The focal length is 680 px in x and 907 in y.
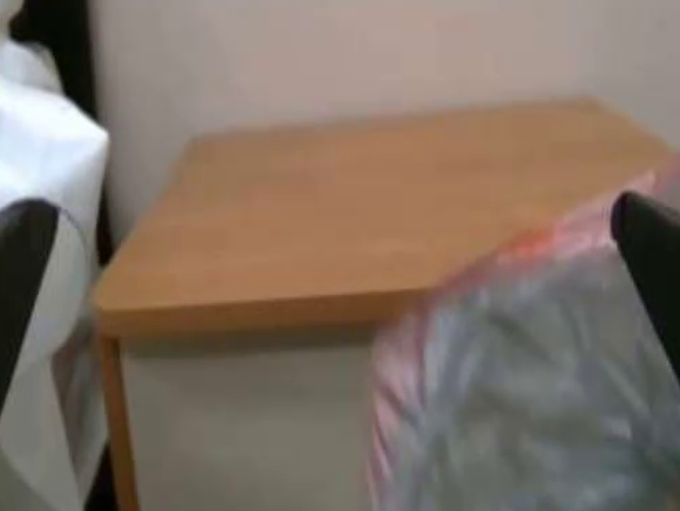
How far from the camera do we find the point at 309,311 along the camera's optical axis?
342mm

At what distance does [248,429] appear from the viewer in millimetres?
373

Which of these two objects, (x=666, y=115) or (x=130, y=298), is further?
(x=666, y=115)

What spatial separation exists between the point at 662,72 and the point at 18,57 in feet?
1.86

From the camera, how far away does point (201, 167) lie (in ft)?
1.85

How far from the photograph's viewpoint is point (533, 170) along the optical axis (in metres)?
0.48

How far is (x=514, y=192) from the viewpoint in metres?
0.45

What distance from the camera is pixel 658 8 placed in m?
0.64

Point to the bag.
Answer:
[573, 415]

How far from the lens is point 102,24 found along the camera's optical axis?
626mm

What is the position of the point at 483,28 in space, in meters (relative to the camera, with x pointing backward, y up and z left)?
(-0.639, 0.161, -0.134)

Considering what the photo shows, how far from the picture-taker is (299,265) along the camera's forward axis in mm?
373

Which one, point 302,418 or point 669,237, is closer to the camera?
point 669,237

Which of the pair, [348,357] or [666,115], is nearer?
[348,357]

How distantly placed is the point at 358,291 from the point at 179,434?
0.12 m

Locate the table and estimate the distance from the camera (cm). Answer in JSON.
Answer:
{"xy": [380, 210], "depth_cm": 43.5}

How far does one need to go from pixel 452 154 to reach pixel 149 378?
26.9 centimetres

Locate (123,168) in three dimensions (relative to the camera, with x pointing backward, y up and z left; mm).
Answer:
(-670, 66, 223)

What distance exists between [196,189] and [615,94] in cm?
40.6
